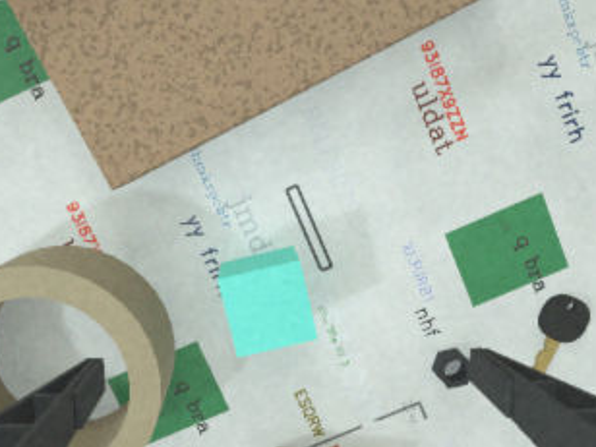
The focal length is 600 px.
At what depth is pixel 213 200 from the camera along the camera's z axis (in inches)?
10.80

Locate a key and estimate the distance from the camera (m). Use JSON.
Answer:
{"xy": [560, 326], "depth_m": 0.293}

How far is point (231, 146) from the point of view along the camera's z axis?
0.892 feet

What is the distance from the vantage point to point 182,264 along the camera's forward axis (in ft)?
0.91

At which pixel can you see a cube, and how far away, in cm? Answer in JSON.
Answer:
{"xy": [266, 300], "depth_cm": 24.7}

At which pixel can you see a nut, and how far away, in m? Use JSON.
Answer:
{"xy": [446, 360], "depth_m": 0.285}

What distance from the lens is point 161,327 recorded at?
0.26 m

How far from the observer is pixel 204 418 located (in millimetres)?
288
